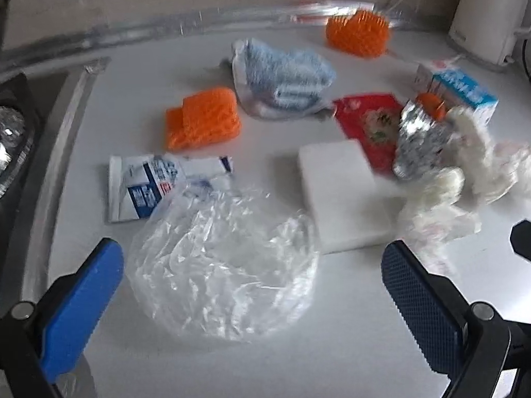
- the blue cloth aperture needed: 111 mm
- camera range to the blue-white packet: 260 mm
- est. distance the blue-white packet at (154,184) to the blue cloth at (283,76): 182 mm
